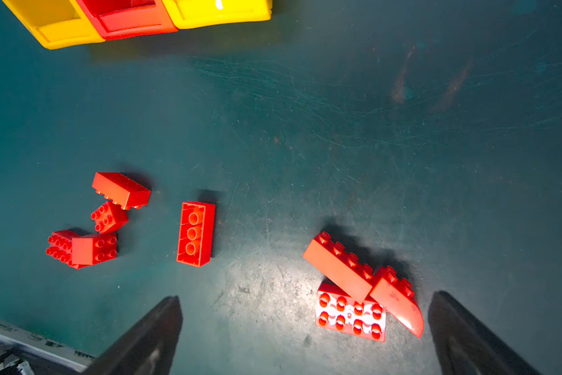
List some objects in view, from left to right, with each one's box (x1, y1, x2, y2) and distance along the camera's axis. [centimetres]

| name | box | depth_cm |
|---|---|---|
| red toy brick | [46, 230, 80, 269] | 35.2 |
| red toy brick | [72, 233, 117, 266] | 31.7 |
| red toy brick | [91, 200, 129, 234] | 32.5 |
| red toy brick | [92, 172, 151, 211] | 30.7 |
| red toy brick | [176, 202, 215, 267] | 28.3 |
| red toy brick | [303, 232, 373, 302] | 22.4 |
| red toy brick | [316, 283, 386, 342] | 23.7 |
| red toy brick | [369, 266, 424, 338] | 20.9 |

